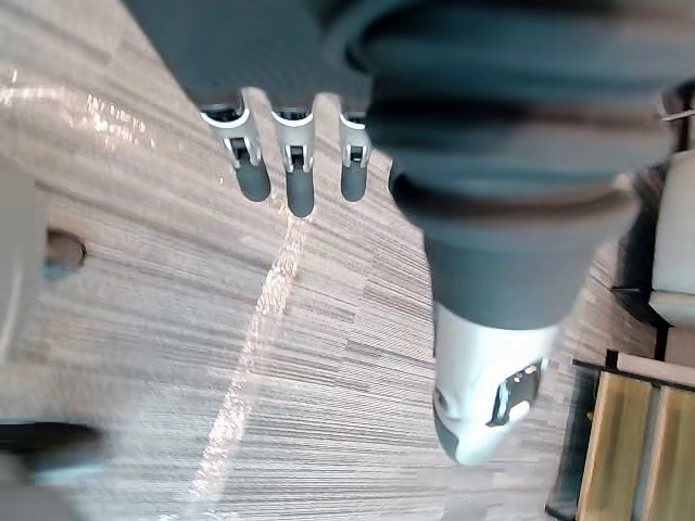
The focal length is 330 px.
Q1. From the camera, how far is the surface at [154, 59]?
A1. About 48.5 centimeters

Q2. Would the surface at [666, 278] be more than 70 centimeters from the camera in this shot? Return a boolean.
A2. True

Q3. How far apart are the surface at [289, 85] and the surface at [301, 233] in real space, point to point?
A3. About 57.0 centimeters

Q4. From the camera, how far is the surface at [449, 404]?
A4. About 7.9 centimeters

